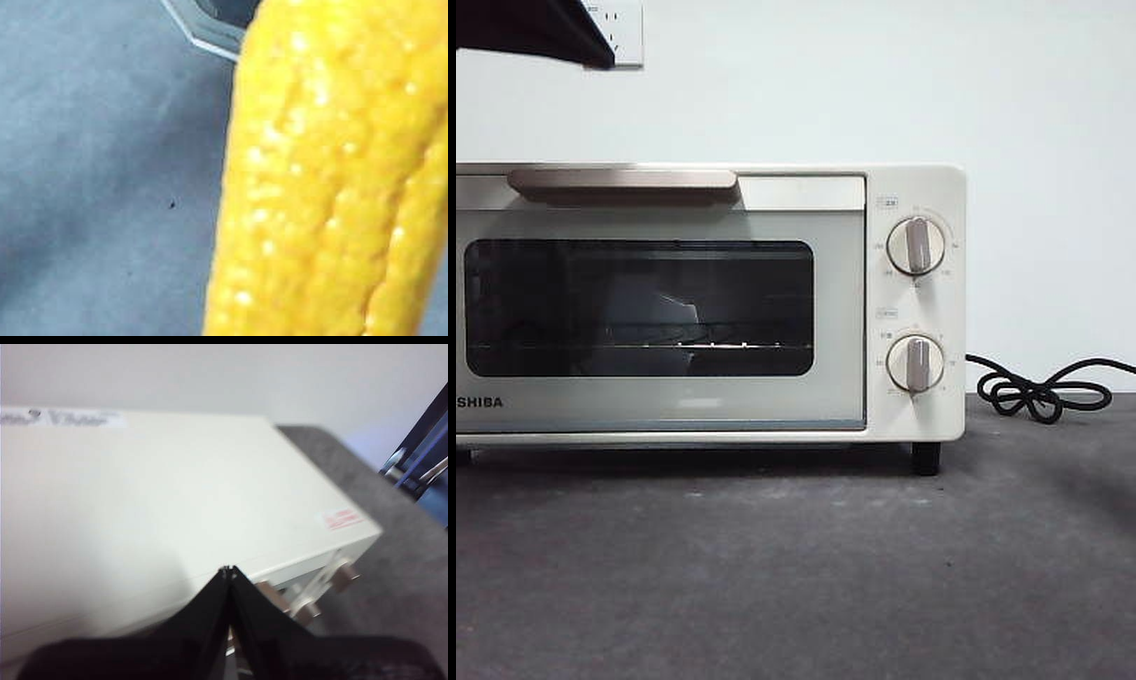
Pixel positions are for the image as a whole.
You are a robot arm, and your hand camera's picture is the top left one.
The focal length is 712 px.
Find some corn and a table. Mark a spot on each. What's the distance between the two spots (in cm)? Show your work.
Corn: at (358, 205), depth ≈ 9.2 cm
Table: at (46, 110), depth ≈ 63.2 cm
Difference in the image plane ≈ 24.8 cm
Depth difference = 63.2 − 9.2 = 54.0 cm
Distance = √(difference in the image plane² + depth difference²) = √(24.8² + 54.0²) = 59.4 cm
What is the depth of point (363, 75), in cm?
8.7
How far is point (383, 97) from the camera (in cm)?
8.7
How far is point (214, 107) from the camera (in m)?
0.563
